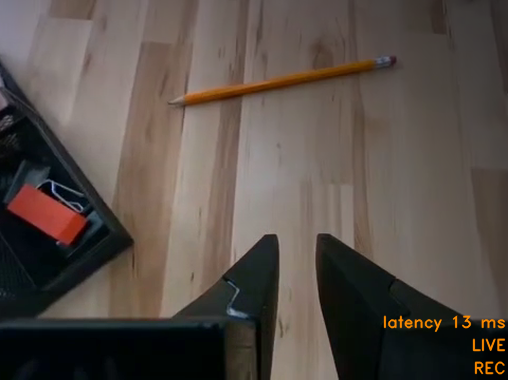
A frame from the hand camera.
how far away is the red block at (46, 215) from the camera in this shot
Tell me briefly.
Approximately 22.4 cm.
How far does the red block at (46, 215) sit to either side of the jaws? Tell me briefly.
About 16.0 cm to the left, I think.
